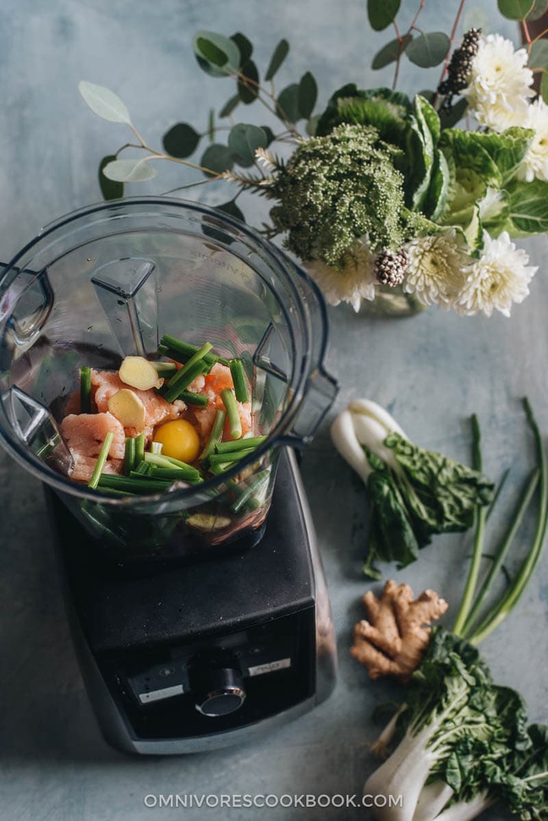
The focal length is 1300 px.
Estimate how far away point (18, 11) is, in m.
1.30
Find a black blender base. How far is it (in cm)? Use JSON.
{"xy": [204, 634], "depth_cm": 94.9}
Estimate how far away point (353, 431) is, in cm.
120.1
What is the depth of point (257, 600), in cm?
95.7
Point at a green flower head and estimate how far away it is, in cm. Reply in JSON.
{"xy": [340, 194], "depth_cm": 102.3}
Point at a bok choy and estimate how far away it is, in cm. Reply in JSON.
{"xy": [405, 486], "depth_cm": 118.1}
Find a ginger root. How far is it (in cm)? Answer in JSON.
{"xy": [395, 630], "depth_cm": 114.7}
